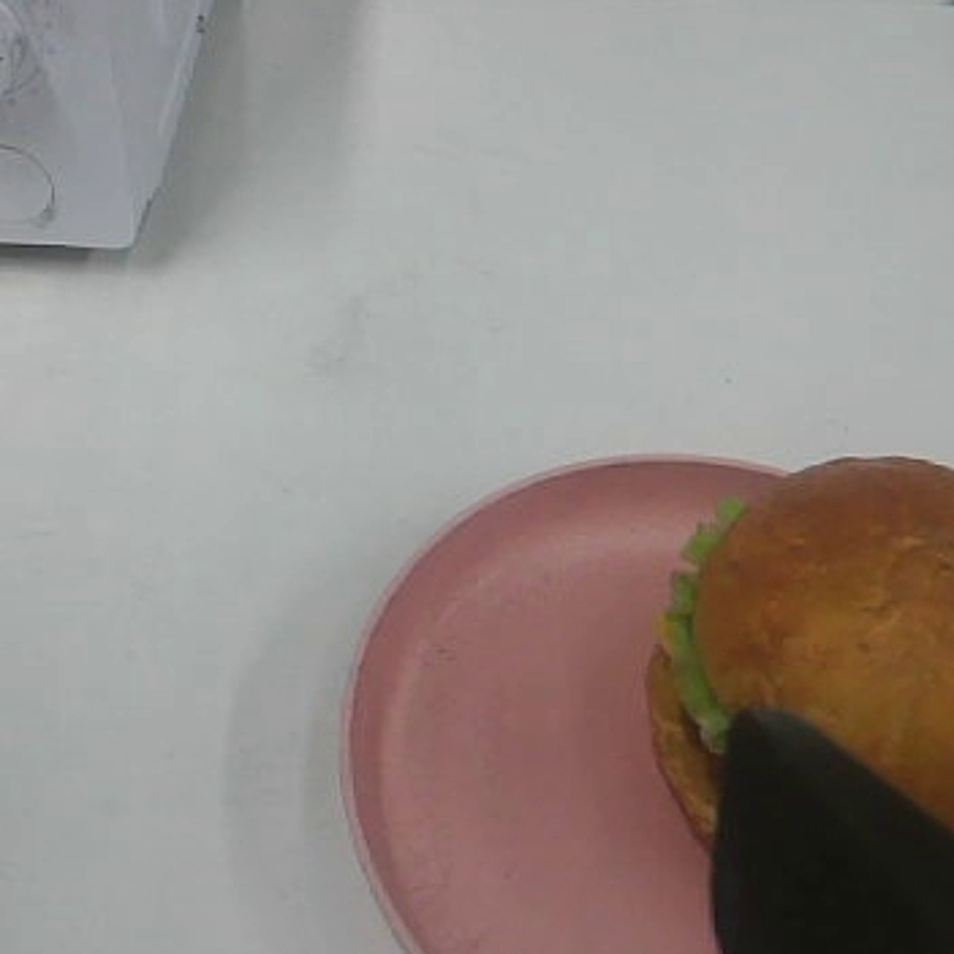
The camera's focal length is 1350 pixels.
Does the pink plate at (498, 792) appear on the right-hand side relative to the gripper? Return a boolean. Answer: true
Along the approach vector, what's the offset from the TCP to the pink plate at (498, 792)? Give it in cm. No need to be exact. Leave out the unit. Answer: 22
